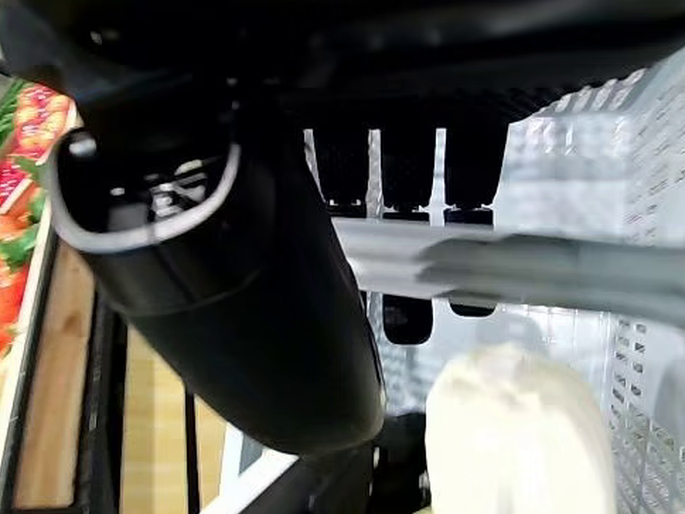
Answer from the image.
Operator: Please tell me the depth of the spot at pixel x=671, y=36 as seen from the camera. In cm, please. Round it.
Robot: 5 centimeters.
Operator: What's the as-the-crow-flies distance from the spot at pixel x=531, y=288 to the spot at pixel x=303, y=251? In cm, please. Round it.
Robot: 8 centimeters.
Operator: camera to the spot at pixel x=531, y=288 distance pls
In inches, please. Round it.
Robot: 5 inches.
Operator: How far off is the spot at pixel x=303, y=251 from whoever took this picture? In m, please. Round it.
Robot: 0.06 meters.
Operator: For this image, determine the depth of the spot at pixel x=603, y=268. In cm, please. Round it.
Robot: 11 centimeters.
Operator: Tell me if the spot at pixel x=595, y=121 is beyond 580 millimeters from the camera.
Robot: No.
